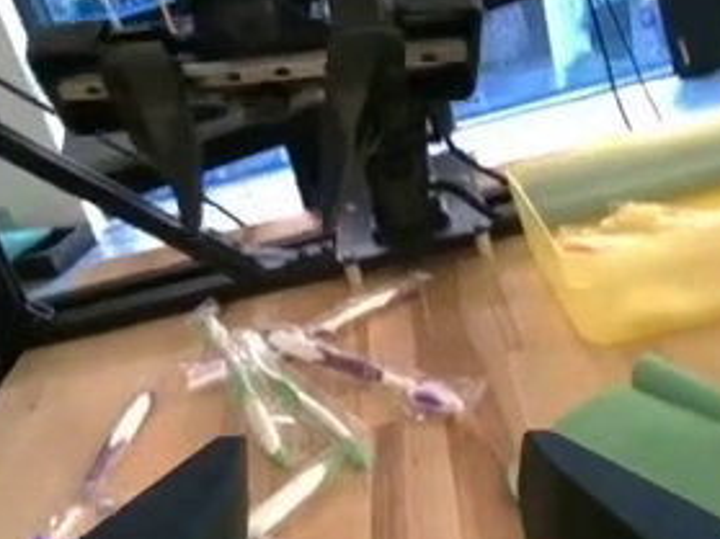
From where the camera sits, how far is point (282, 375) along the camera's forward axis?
55.1 centimetres

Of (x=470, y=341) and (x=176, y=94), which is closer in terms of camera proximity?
(x=176, y=94)

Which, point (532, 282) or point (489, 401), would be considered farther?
point (532, 282)

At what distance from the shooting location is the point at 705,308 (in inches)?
19.59

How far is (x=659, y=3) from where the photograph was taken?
3.28 m

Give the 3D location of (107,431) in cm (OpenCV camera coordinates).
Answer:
(-17.3, 11.1, 55.7)

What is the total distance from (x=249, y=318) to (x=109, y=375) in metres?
0.12

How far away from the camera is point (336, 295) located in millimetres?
657

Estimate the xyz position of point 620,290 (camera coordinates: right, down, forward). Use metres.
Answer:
(0.151, 0.013, 0.495)

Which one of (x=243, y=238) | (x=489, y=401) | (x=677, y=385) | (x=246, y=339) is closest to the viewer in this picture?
(x=677, y=385)

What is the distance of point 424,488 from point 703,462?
0.13m

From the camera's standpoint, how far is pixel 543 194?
0.65 m

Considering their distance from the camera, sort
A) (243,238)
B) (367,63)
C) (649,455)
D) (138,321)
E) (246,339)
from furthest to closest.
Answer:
(243,238)
(138,321)
(246,339)
(649,455)
(367,63)

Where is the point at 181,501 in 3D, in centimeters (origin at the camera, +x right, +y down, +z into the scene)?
(-1.8, 2.3, 8.1)

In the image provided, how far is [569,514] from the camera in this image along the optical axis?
88 mm

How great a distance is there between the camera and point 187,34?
346 millimetres

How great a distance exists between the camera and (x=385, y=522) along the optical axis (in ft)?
1.35

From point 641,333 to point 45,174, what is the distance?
18.09 inches

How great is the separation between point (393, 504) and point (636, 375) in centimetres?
14.7

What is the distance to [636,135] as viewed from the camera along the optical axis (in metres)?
0.65

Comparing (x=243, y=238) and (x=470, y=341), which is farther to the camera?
(x=243, y=238)

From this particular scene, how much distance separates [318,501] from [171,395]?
0.599 feet

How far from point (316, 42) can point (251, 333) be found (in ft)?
0.97
